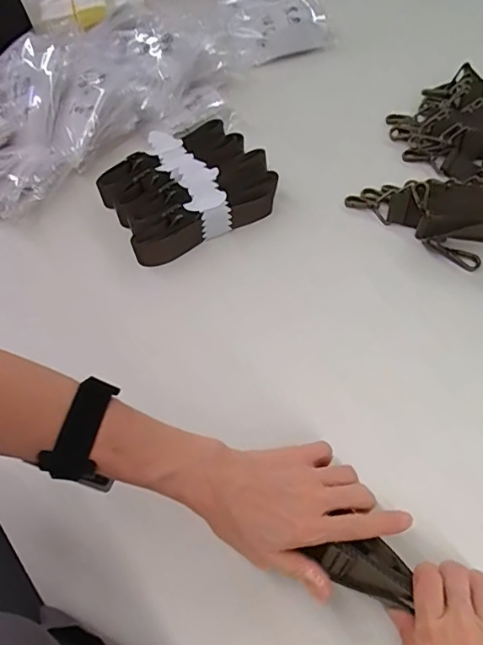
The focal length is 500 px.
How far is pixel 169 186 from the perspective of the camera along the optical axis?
0.636 m

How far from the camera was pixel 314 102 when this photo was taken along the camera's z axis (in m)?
0.797

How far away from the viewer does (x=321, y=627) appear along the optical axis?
37.0 centimetres

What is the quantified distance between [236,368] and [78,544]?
282mm

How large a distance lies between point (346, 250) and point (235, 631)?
42.4 cm

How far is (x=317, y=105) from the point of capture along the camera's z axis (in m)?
0.793

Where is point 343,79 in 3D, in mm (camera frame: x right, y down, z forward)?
(164, -390, 832)

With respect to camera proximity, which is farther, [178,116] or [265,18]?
[265,18]

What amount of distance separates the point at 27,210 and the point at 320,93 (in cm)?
48.1

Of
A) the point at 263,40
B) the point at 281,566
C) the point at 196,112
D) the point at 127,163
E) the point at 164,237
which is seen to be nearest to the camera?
the point at 281,566

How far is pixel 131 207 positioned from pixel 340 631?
0.503 m

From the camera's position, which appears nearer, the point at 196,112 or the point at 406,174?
the point at 406,174

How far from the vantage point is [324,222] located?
64.1 centimetres

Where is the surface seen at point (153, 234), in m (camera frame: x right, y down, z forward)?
(-0.103, -0.103, 0.597)

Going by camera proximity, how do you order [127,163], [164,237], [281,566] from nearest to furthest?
[281,566] < [164,237] < [127,163]

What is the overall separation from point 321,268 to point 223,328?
140 millimetres

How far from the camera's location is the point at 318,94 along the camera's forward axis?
810 mm

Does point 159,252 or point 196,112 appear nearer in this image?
point 159,252

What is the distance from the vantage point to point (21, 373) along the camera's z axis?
1.046 ft

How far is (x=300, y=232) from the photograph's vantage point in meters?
0.636

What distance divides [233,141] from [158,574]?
21.44 inches

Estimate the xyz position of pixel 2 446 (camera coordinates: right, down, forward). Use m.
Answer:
(-0.148, 0.077, 0.308)

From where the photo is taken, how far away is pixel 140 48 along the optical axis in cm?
81.0
